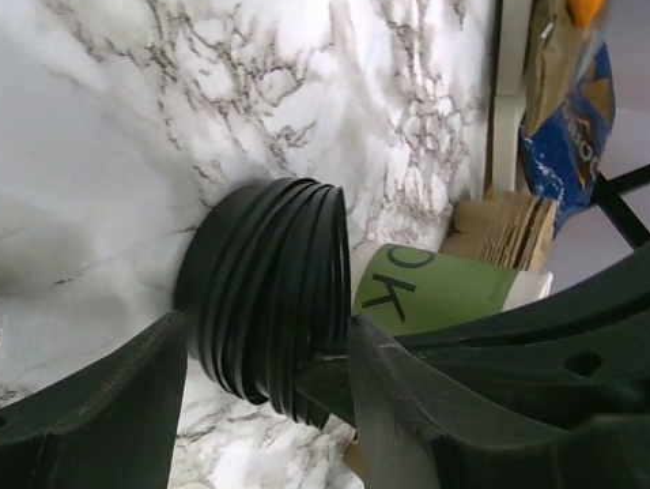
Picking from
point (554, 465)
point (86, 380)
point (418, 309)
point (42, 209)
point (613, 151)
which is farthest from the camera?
point (613, 151)

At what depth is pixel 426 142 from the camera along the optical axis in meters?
0.40

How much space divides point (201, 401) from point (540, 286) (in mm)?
183

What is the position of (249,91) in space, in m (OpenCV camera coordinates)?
(-0.028, -0.056, 0.197)

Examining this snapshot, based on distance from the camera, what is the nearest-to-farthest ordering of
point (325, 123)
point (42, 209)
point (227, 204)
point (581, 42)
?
point (42, 209)
point (227, 204)
point (325, 123)
point (581, 42)

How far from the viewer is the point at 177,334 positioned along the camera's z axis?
12.7 cm

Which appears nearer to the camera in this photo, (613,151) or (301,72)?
(301,72)

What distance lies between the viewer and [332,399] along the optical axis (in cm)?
16.7

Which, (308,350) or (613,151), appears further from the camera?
(613,151)

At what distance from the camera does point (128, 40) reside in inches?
5.62

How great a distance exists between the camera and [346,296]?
18.9 cm

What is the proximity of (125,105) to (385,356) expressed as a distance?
0.10 metres

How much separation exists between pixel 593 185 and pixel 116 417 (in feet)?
2.28

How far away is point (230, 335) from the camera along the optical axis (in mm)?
177

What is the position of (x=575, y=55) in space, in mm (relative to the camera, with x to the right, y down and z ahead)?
(217, -164, 477)

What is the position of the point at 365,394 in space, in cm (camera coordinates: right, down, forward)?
(0.8, 3.1, 11.0)

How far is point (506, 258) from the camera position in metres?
0.49

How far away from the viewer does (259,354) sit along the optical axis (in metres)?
0.18

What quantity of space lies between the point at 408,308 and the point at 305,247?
5.54 inches

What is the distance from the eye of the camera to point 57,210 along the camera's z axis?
0.454 feet

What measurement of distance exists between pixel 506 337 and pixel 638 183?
0.68 metres

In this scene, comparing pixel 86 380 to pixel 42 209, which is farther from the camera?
pixel 42 209

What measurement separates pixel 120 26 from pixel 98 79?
0.02 meters
